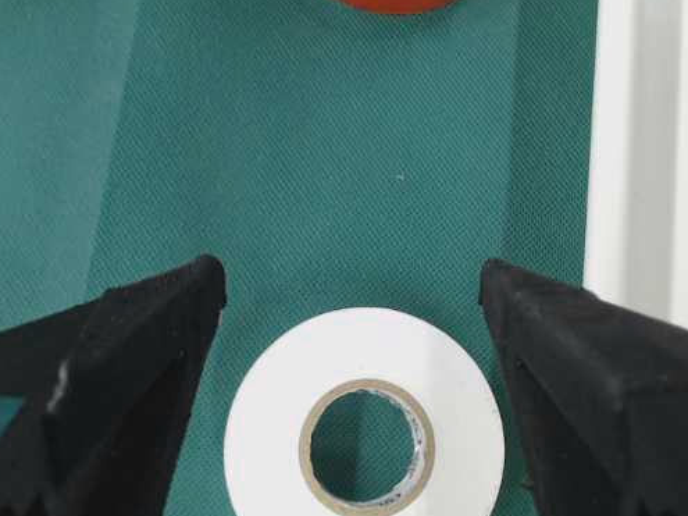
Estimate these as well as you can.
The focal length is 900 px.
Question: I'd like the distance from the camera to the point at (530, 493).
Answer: ~267 millimeters

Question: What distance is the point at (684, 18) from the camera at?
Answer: ~292 millimeters

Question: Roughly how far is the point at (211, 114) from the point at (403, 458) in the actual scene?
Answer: ~117 millimeters

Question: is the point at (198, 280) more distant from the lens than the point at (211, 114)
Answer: No

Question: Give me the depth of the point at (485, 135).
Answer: ~280 millimeters

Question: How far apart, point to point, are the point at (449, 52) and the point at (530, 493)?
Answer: ~137 millimeters

